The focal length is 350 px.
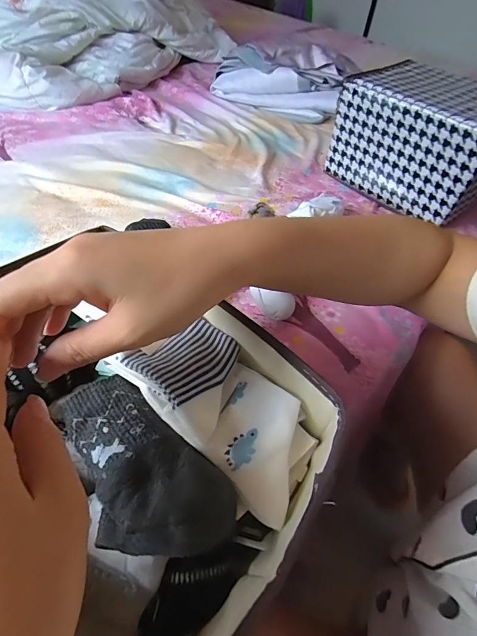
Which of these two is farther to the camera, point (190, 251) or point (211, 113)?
point (211, 113)

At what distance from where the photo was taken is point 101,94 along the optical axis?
2.799 ft

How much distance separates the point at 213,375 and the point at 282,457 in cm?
7.1

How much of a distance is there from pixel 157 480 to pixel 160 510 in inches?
0.86

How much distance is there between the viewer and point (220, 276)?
0.600 ft

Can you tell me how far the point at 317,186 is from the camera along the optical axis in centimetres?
66.7

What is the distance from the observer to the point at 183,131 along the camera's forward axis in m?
0.786

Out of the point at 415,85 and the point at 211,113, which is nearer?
the point at 415,85

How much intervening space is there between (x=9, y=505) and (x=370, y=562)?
0.752 meters

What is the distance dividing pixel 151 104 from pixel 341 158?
0.527 metres

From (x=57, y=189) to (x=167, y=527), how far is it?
612mm

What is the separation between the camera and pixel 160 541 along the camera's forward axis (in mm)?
200

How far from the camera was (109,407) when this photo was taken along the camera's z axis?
25.4cm

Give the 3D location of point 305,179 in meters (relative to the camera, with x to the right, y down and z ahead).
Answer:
(0.133, -0.278, 0.690)

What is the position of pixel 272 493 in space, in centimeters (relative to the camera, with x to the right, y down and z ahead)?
(2.1, 10.9, 23.0)

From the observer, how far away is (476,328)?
0.896ft

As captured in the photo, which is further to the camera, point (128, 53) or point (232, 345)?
point (128, 53)

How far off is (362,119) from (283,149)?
19.6 centimetres

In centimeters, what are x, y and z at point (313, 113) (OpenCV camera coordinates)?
(18.6, -51.3, 85.5)

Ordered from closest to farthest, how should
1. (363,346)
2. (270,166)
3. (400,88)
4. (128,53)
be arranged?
(363,346), (400,88), (270,166), (128,53)

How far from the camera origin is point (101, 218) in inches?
22.72

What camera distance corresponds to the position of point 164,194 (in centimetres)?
61.4

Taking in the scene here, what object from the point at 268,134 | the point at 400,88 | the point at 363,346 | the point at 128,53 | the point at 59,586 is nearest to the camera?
the point at 59,586
